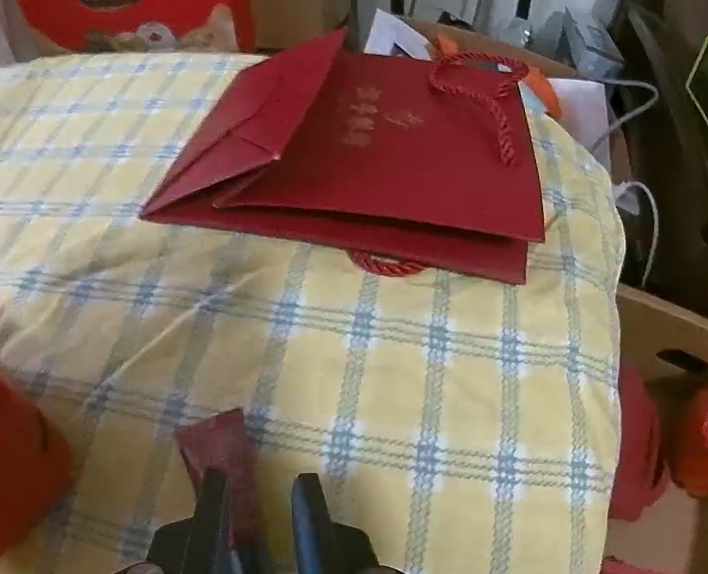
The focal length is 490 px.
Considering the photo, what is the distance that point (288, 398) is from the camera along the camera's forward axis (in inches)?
6.34

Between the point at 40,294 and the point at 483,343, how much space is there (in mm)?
183

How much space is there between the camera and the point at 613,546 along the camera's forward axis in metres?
0.31

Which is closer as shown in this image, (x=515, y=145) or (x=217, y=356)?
(x=217, y=356)

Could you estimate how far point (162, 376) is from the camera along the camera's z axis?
0.16 metres

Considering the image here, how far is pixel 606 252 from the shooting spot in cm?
22.4

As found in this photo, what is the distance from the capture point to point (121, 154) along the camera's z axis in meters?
0.23

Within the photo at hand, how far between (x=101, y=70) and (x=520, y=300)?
1.017 ft

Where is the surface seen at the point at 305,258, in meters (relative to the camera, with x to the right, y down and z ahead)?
(-0.019, -0.012, 0.196)

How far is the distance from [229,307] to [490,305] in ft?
0.34

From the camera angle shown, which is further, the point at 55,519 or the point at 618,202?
the point at 618,202

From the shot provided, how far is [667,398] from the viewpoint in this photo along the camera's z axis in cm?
38.1

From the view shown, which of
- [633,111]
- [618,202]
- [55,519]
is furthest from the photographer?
[633,111]

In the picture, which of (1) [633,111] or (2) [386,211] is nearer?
(2) [386,211]

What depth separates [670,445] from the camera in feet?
1.13

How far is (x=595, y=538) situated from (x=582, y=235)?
0.452 feet

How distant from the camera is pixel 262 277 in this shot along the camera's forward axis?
190 millimetres

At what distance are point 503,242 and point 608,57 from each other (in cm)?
68.3

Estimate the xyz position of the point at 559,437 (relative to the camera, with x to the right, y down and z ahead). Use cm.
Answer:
(7.6, 5.1, 15.9)

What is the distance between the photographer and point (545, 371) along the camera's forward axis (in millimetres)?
175

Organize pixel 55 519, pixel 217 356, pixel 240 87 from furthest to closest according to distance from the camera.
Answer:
pixel 240 87
pixel 217 356
pixel 55 519

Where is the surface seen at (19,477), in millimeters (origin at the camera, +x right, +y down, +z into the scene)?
(-91, 51, 103)

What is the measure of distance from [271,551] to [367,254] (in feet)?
0.39
